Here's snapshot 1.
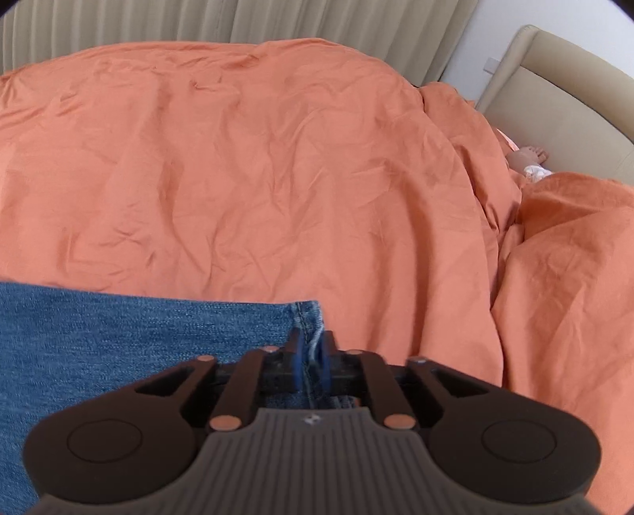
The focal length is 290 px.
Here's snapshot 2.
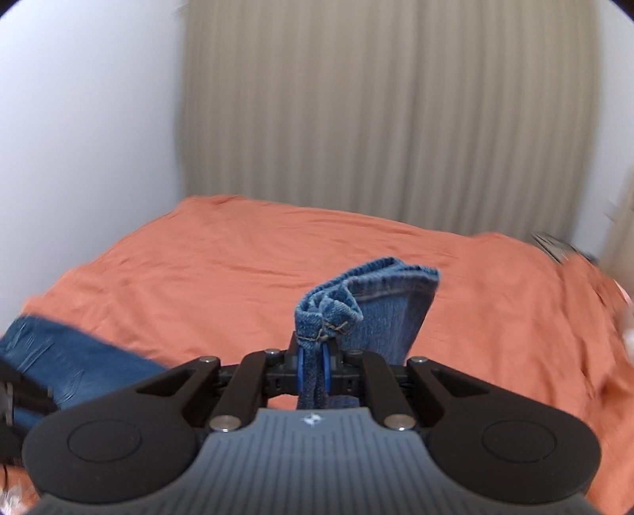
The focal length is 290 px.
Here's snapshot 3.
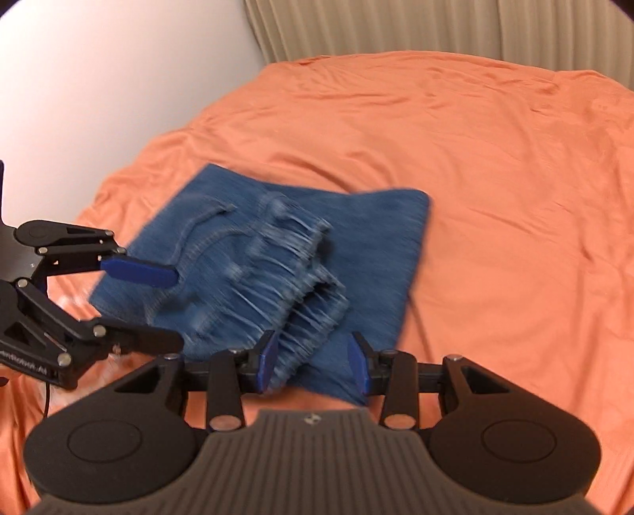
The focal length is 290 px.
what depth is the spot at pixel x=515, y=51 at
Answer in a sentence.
Seen from the camera, the spot at pixel x=515, y=51 lies at a depth of 899 millimetres.
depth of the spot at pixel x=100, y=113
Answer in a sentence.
The spot at pixel x=100, y=113 lies at roughly 832 millimetres from the camera.
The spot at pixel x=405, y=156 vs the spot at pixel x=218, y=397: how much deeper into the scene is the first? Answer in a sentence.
Relative to the spot at pixel x=218, y=397, the spot at pixel x=405, y=156 is further back by 325 millimetres.
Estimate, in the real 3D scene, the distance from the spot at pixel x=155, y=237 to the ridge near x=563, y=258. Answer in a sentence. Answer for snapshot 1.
The spot at pixel x=155, y=237 and the ridge near x=563, y=258 are 313 millimetres apart.
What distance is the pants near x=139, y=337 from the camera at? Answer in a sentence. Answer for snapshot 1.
The pants near x=139, y=337 are at a depth of 130 millimetres.
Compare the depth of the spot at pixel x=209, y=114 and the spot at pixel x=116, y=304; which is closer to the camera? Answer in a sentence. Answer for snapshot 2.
In the depth comparison of the spot at pixel x=209, y=114 and the spot at pixel x=116, y=304, the closer one is the spot at pixel x=116, y=304.
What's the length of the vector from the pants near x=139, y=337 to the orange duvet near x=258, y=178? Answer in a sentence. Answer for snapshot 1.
Measured in 3D, the distance from the pants near x=139, y=337 to the orange duvet near x=258, y=178 is 191 millimetres.
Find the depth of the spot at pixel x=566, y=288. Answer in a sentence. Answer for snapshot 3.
The spot at pixel x=566, y=288 lies at roughly 215 millimetres from the camera.
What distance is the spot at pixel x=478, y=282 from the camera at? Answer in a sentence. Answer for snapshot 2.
The camera sees the spot at pixel x=478, y=282 at a depth of 753 millimetres.
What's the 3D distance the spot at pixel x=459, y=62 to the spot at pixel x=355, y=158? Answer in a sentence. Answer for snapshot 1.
The straight-line distance between the spot at pixel x=459, y=62 and the spot at pixel x=355, y=158 is 1523 millimetres.
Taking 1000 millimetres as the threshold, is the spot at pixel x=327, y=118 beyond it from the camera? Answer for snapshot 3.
no
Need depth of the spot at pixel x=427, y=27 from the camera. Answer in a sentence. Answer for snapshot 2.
The camera's distance to the spot at pixel x=427, y=27 comes out to 1093 millimetres.
